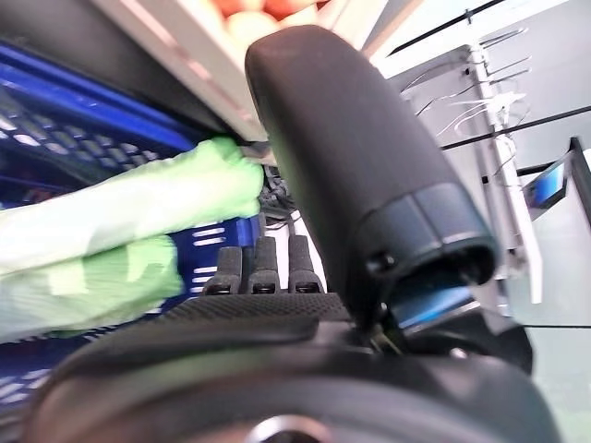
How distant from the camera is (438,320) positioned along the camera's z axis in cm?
5.9

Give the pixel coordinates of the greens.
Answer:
(129, 222)

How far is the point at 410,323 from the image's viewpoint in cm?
5.9

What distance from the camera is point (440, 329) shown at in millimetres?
59

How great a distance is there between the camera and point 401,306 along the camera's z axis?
0.195 feet

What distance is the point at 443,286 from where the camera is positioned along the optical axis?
0.201ft
